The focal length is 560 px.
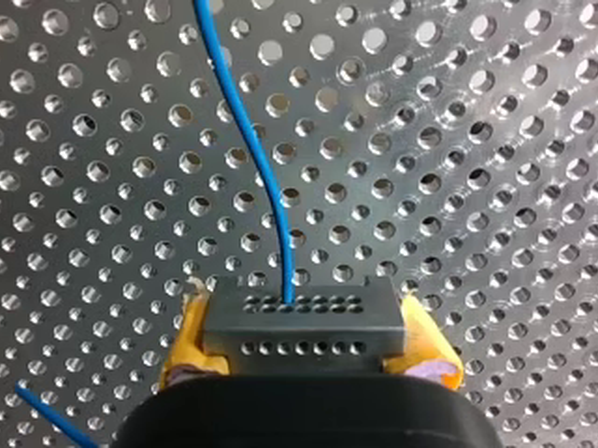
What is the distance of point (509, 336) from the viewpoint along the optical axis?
274mm

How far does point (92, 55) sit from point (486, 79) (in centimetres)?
15.4

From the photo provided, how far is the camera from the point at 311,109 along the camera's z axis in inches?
8.99

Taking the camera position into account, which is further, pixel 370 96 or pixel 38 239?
pixel 38 239

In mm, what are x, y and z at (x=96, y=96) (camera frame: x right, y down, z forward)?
(-82, -51, 228)

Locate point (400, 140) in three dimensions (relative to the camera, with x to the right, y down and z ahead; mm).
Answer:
(42, -34, 234)

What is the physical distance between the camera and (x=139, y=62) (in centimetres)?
22.2

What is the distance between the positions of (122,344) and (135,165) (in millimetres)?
97

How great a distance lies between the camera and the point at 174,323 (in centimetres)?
27.5

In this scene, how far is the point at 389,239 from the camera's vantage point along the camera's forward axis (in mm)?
253

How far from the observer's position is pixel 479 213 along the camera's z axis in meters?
0.249

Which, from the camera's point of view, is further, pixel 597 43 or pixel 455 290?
pixel 455 290

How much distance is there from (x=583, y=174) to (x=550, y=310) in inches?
2.67

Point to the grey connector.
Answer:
(303, 325)

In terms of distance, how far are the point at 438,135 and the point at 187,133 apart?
0.103 metres

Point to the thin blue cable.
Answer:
[256,148]

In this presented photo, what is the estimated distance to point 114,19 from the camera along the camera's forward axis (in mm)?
216

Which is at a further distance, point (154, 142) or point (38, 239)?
point (38, 239)

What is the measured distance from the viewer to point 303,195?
244 mm
